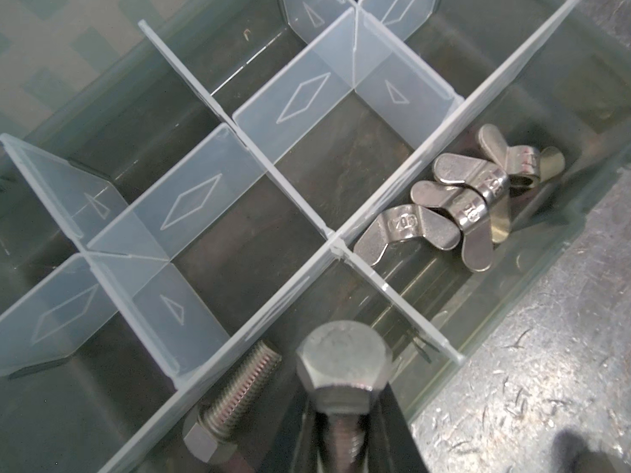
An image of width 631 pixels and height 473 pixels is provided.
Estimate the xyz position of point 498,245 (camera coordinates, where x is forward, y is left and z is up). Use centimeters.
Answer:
(14.4, -9.8, -0.4)

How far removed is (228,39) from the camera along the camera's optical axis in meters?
0.168

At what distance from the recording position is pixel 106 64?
0.203m

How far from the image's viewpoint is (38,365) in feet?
0.511

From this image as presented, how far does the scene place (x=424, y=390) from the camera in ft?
0.352

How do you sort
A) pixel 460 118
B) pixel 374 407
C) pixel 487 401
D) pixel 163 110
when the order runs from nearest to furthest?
pixel 374 407, pixel 460 118, pixel 487 401, pixel 163 110

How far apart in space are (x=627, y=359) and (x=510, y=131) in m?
0.130

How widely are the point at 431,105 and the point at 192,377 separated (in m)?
0.141

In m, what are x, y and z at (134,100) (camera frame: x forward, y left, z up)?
(0.158, 0.094, 0.067)

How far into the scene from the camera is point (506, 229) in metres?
0.144

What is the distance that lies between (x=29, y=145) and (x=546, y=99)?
0.264m

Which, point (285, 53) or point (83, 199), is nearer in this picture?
point (83, 199)

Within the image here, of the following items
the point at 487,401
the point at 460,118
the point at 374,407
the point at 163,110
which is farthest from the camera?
the point at 163,110

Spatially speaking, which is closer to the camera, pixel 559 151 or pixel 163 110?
pixel 559 151

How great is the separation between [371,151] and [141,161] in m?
0.141

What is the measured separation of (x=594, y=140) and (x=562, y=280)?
75 millimetres

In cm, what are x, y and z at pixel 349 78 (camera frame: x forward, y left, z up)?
(16.0, -2.0, 8.5)

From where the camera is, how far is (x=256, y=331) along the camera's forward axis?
12.8cm

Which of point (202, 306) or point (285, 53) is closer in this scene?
point (202, 306)

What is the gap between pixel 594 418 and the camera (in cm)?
13.4

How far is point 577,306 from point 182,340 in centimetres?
19.8

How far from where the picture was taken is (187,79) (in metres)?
0.130

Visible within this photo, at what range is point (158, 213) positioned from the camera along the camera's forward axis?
0.132 meters
